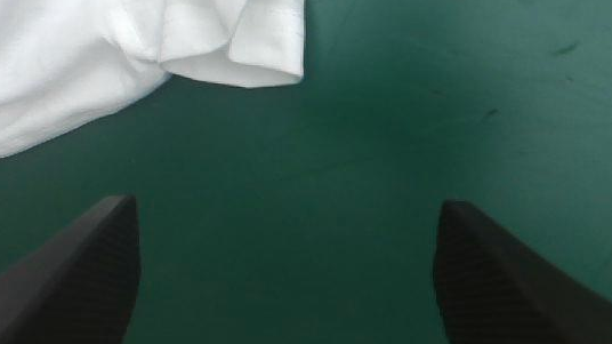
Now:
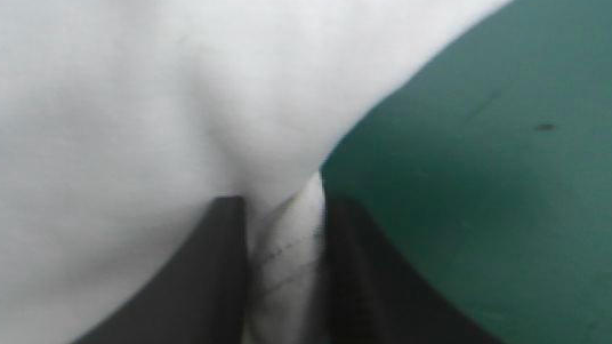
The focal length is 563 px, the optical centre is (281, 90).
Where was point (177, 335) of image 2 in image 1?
on the gripper
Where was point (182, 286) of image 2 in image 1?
on the gripper
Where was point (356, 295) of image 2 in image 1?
on the gripper
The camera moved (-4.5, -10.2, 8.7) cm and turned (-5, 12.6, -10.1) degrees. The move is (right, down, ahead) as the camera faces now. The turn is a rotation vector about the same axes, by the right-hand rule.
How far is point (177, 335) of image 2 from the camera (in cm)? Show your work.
Match in image 1: it moves with the camera, so can't triangulate
Depth by eye ≈ 7.0 cm
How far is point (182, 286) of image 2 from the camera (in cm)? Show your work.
Match in image 1: it moves with the camera, so can't triangulate
Depth by eye ≈ 8.3 cm
